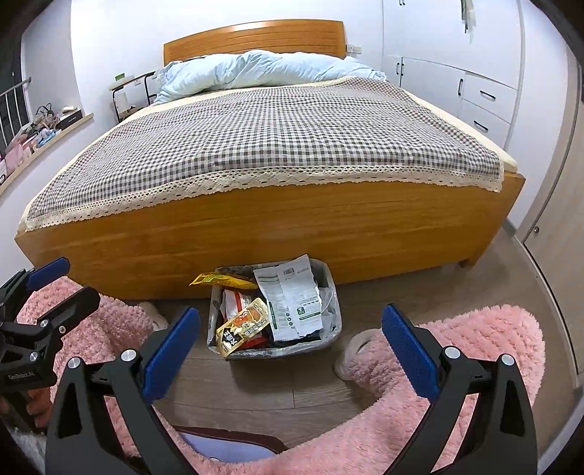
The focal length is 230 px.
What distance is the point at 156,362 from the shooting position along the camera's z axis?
6.7 cm

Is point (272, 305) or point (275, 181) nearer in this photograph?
point (275, 181)

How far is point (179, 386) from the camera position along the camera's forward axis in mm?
467

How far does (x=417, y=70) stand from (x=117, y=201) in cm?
208.0

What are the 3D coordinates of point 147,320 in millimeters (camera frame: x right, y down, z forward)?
(-343, 195, 433)

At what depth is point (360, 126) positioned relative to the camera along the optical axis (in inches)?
17.47

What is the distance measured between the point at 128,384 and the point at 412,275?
0.797m

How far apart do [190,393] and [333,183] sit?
61.9 cm

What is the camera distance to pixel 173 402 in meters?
0.431

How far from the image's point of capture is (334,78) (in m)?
0.933

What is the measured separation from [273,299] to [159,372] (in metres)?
0.390

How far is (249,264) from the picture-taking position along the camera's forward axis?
51.0cm

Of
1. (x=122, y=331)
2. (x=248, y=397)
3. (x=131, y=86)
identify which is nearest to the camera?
(x=122, y=331)

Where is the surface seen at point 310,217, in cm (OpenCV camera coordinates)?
(3.6, -3.9, 43.0)

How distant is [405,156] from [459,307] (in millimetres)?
569

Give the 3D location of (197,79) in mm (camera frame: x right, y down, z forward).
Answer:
(-585, -982, 1073)

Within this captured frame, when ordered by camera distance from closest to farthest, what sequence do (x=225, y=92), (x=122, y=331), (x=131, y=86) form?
(x=122, y=331) < (x=225, y=92) < (x=131, y=86)

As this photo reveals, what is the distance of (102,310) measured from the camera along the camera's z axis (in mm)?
310

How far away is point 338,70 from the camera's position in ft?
3.020

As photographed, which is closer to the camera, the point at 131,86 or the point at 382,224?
the point at 382,224

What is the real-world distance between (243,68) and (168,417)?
1534 mm

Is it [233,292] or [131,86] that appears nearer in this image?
[233,292]

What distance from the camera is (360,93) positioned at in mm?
771
